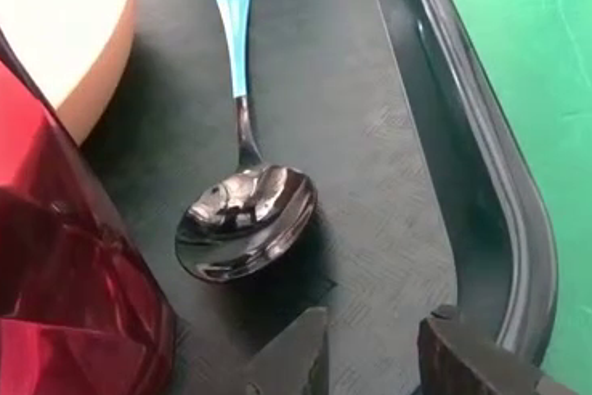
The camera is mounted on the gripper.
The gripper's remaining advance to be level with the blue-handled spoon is 60 mm.
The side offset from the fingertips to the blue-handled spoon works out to 37 mm left.
